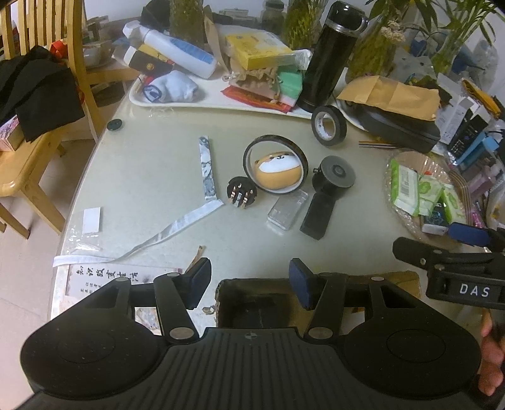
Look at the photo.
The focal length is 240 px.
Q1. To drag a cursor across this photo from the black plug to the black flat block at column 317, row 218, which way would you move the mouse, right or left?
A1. right

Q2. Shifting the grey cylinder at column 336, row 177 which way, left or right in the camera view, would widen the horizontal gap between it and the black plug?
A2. right

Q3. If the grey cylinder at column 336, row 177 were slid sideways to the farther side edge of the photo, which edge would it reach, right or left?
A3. left

